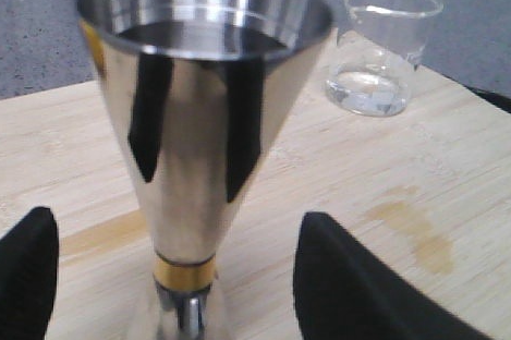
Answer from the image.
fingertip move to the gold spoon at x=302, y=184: not in view
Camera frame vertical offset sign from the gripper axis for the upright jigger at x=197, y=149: up
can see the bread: no
